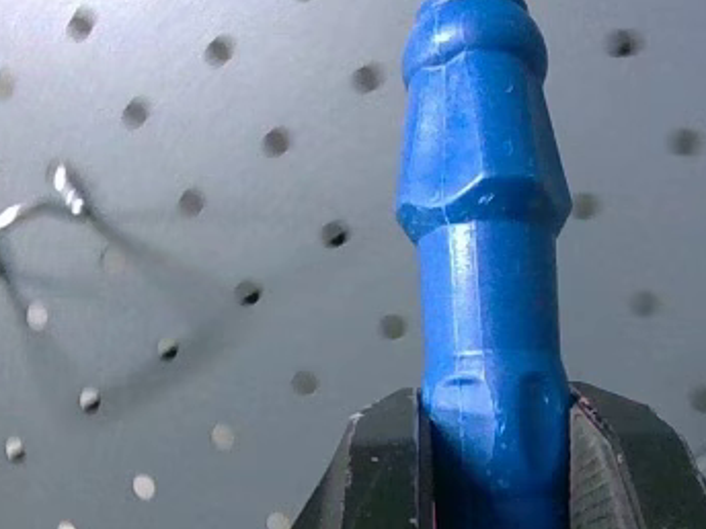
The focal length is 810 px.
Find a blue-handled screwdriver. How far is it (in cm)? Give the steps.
Pixel: (481, 341)
Edge pixels: (423, 407), (568, 403)
Size in pixels = sqrt((568 - 423)**2 + (407 - 403)**2) = 145 px
True size ~ 1.7 cm
Depth = focal length * true size / size in pixels = 810 * 1.7 / 145 = 9.5 cm
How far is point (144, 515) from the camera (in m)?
0.226
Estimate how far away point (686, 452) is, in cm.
8.1
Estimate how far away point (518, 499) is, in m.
0.088
